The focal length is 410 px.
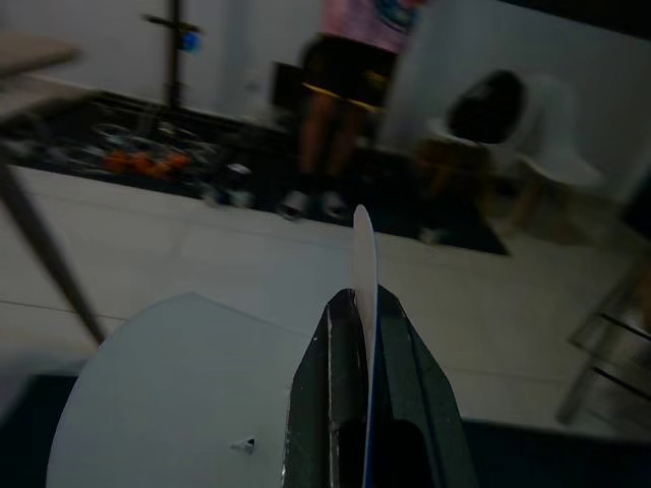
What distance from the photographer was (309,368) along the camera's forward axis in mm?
77

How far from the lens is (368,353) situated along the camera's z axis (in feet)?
0.250

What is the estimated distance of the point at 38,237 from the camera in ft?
2.577

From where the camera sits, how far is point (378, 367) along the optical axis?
73 mm

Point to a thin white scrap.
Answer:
(363, 249)

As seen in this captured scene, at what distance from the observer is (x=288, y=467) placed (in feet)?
0.210
